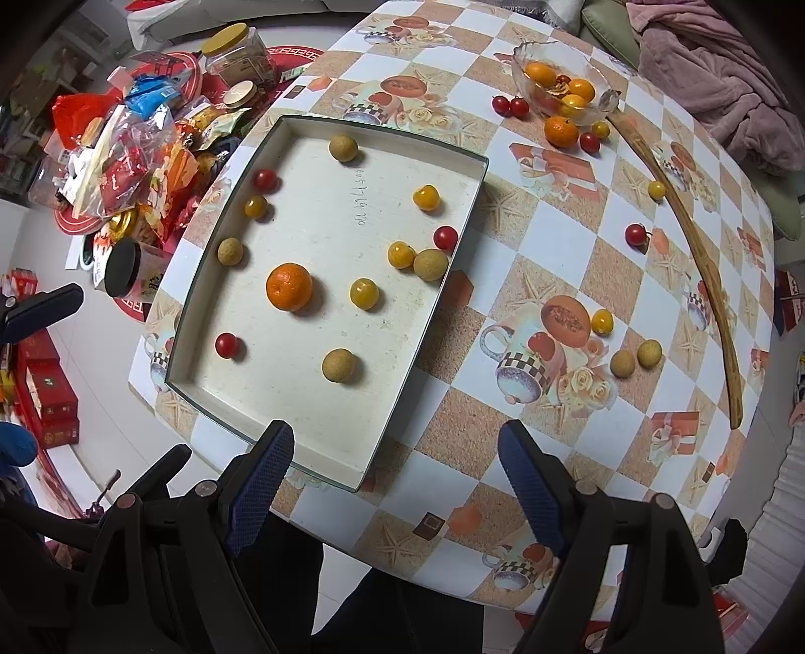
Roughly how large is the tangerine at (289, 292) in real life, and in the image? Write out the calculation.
True size ≈ 3.8 cm
Edge pixels: (289, 262), (289, 311)
Size in the image = 311 − 262 = 49 px
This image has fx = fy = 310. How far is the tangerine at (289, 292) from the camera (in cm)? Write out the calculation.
Depth = focal length × true size / size in the image = 310 × 3.8 / 49 = 24.0 cm
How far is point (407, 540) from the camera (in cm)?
24.3
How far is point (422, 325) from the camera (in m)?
0.25
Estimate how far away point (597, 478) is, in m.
0.23
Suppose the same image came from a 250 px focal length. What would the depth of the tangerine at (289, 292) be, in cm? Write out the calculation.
Depth = focal length × true size / size in the image = 250 × 3.8 / 49 = 19.4 cm
